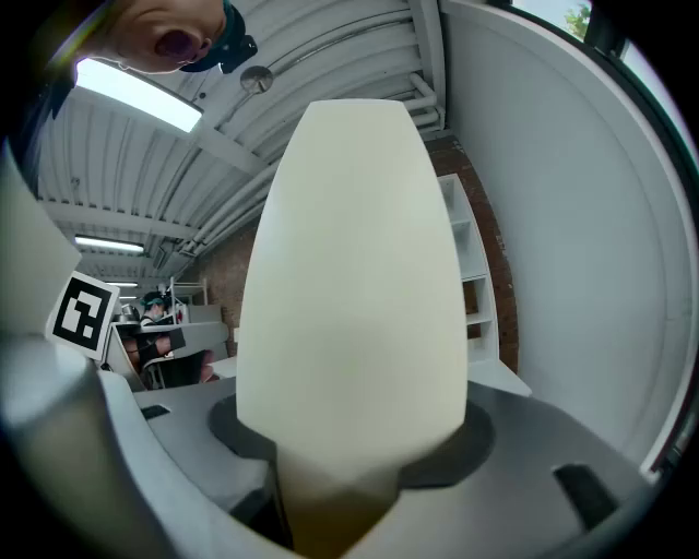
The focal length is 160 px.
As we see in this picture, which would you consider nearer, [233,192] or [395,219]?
[395,219]

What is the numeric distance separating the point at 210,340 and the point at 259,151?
84.48 inches

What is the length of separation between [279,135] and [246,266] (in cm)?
163.3

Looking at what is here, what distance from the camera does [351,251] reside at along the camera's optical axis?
0.052m

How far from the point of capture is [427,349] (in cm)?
4.1

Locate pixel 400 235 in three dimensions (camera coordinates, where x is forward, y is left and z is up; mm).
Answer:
(52, -17, 15)

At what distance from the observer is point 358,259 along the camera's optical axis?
5.1cm

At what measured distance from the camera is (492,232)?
1.037 metres

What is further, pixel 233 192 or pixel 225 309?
pixel 225 309

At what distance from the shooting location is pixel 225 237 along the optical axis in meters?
2.282

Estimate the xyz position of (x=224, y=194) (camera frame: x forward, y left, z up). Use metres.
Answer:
(1.856, 1.776, 1.215)

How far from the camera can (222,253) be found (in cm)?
230.7

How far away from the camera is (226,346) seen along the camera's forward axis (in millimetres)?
2100

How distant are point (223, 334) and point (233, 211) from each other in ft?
7.621

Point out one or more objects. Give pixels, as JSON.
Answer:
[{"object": "board", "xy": [356, 294]}]

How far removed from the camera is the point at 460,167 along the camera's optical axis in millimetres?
1133

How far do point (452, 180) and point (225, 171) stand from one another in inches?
92.70

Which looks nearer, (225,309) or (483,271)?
(483,271)
